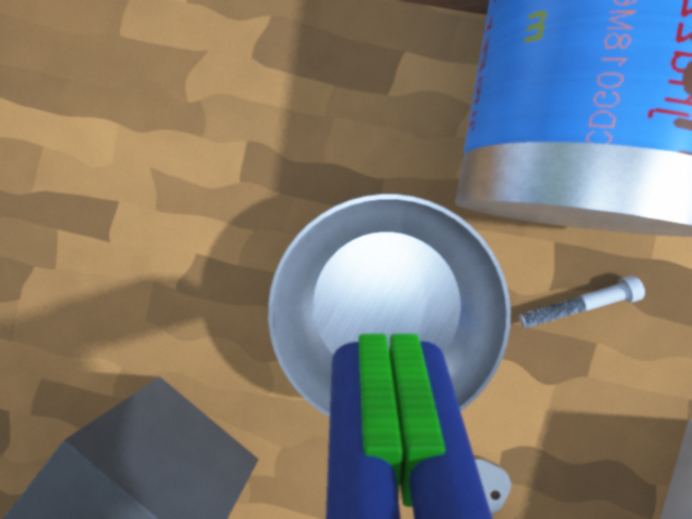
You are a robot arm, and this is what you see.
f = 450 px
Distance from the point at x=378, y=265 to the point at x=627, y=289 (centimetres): 9.1cm
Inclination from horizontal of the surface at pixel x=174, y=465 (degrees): 90°
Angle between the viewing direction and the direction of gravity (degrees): 5°
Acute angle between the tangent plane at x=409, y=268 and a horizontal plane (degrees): 0°
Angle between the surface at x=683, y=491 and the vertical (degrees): 0°
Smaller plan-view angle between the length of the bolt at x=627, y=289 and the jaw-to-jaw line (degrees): 18°
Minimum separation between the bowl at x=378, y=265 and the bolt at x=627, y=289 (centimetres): 1.6cm
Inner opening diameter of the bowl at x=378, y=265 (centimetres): 7.9cm
